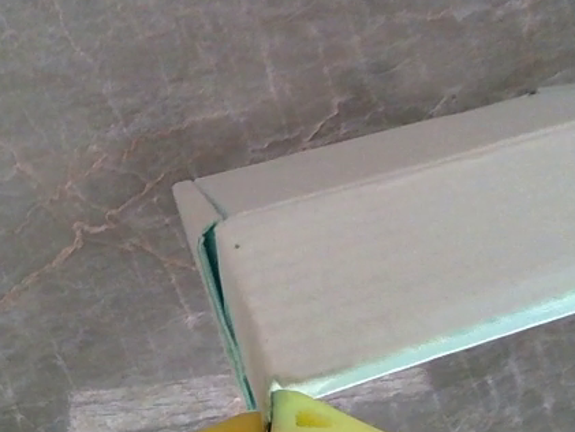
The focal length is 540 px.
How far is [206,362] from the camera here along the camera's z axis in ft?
0.692

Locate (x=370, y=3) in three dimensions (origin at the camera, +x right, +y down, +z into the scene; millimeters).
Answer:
(31, -79, 203)

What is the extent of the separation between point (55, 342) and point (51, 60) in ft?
0.333

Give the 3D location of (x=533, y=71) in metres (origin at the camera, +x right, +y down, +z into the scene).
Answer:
(0.100, -0.059, 0.225)

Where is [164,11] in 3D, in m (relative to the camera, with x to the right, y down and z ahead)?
(-0.043, -0.071, 0.186)

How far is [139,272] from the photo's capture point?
0.199 m

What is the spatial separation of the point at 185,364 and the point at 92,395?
1.47 inches

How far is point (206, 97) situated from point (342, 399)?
13.6 cm

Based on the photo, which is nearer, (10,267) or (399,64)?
(10,267)

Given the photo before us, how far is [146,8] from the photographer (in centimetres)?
18.4

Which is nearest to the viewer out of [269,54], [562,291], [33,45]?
[562,291]

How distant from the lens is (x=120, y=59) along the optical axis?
185 millimetres

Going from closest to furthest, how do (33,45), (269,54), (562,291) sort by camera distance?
(562,291) → (33,45) → (269,54)

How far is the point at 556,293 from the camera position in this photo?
4.53 inches

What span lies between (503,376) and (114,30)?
0.718ft

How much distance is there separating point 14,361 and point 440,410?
7.09 inches

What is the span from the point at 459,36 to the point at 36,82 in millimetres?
159

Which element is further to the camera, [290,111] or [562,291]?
[290,111]

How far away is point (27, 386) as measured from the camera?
7.69 inches

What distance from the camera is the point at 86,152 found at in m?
0.187

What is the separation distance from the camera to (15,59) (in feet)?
0.578

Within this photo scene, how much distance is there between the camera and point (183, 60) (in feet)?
0.623

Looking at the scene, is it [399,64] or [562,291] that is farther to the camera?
[399,64]
